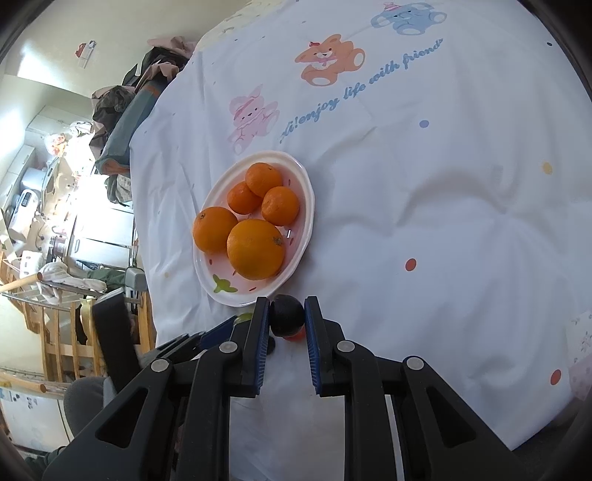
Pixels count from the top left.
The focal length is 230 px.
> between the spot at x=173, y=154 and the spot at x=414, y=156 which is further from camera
spot at x=173, y=154
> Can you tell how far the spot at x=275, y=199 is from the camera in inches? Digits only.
9.2
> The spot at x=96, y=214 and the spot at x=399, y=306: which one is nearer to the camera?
spot at x=399, y=306
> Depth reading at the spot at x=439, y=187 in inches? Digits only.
6.0
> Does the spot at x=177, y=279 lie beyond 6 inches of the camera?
yes
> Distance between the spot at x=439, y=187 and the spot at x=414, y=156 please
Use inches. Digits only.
1.5
